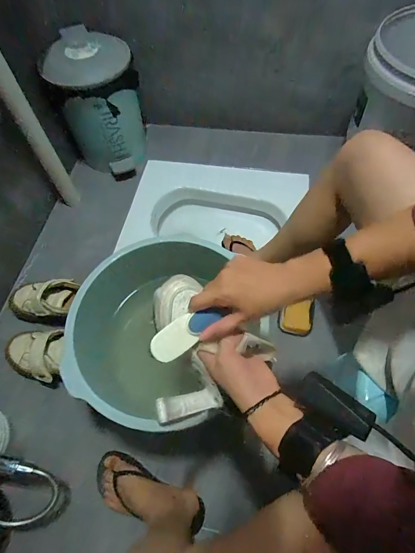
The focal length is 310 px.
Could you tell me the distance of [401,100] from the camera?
27.30 inches

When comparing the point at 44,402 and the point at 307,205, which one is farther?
the point at 44,402

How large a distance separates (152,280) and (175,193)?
0.47 m

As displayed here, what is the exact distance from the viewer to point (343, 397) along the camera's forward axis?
1.001 ft

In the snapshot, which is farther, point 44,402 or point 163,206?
point 163,206

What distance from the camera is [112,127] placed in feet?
3.19

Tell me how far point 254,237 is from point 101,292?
2.134 ft

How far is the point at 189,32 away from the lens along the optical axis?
86.3 cm

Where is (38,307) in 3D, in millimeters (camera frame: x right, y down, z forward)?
(-414, 75, 762)

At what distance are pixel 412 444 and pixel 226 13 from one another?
1.00m

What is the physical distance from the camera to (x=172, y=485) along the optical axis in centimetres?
63.9

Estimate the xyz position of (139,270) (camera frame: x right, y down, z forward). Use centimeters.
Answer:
(-14.7, -1.4, 66.8)

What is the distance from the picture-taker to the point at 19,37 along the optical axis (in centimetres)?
77.1

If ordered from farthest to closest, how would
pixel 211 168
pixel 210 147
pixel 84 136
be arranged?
pixel 210 147, pixel 211 168, pixel 84 136

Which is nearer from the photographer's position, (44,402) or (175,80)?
(44,402)

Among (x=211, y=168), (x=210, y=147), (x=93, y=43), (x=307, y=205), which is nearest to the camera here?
(x=307, y=205)

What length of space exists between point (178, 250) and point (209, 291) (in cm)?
31.5

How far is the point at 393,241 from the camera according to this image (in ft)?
1.02

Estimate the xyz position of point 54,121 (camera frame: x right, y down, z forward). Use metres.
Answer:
(-0.453, -0.460, 0.920)

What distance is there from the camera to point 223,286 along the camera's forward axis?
1.175 feet

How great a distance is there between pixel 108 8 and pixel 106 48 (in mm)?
88

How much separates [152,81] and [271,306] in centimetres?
100.8

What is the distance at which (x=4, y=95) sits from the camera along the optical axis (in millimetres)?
722
